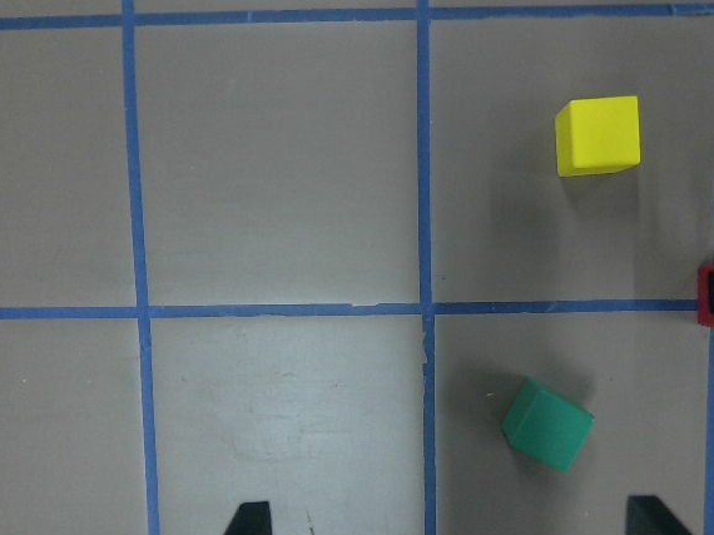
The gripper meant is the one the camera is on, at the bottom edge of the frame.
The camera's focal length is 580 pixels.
displacement to the yellow block at (598, 130), fingertip origin, gripper axes
In millimetres, please. No need to be exact.
129 mm right, 152 mm up and 280 mm forward
Determine the left-right offset of the green block at (548, 426) from the fingertips. In millimetres, please. No need to be exact.
97 mm right
Along the approach direction, how far is the green block at (548, 426) past the fingertips? In millimetres, please. No need to be exact.
approx. 271 mm
